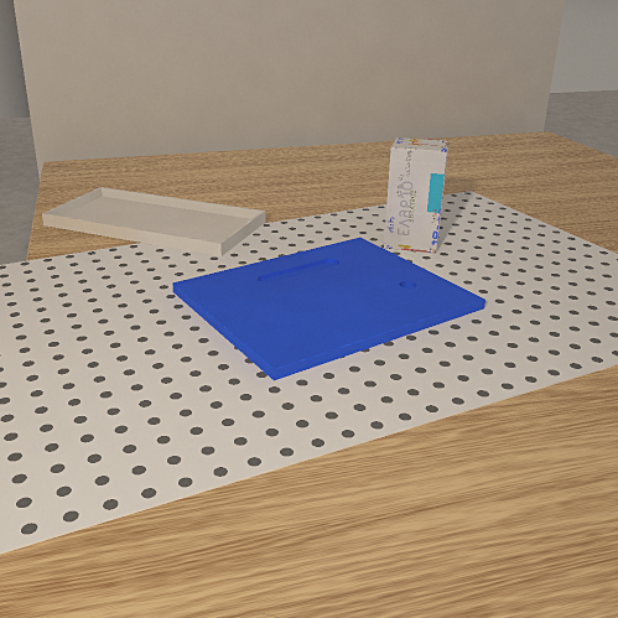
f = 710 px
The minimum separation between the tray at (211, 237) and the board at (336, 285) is 4.4 cm.
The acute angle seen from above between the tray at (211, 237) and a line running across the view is 21°.
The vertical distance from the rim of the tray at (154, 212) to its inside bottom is 1.0 cm.
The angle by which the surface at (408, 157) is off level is 90°.
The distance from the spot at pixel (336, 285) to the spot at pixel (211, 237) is 16.2 cm.
